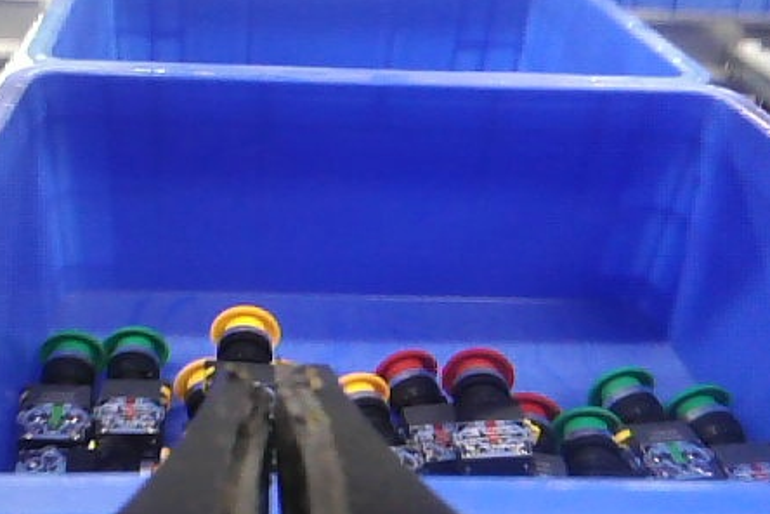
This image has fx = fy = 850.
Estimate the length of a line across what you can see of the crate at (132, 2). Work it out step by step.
Real span ≈ 43.0 cm
Edge pixels: (54, 1), (638, 21)
Span in the image = sqrt((638 - 54)^2 + (21 - 1)^2) = 584 px
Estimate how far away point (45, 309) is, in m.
0.516
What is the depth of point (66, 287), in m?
0.557
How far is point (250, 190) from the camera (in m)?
0.532
